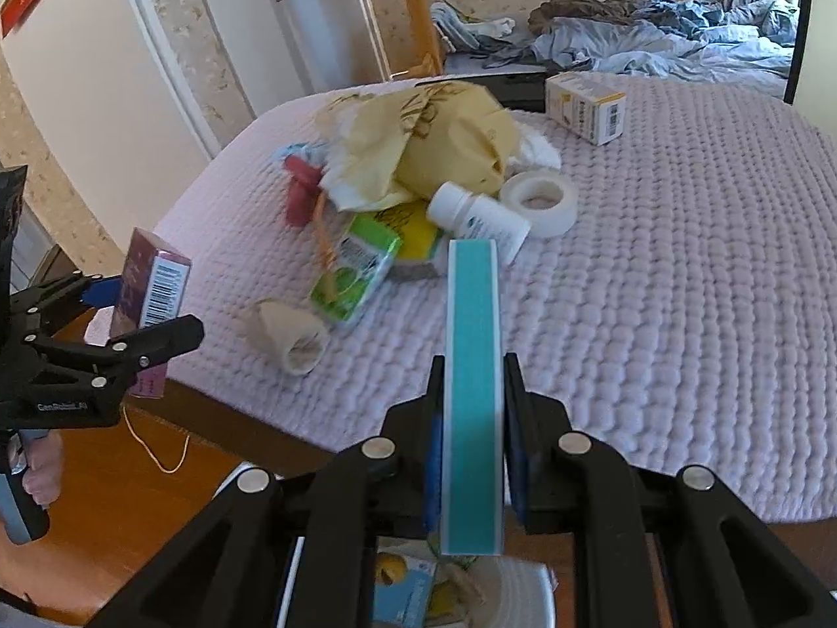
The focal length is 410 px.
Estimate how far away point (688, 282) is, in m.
0.20
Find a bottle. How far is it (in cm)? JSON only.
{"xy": [460, 212], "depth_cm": 21.6}
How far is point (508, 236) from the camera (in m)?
0.21
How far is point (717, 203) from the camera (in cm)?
23.7
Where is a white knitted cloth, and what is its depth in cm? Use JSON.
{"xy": [718, 310], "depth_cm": 18.8}
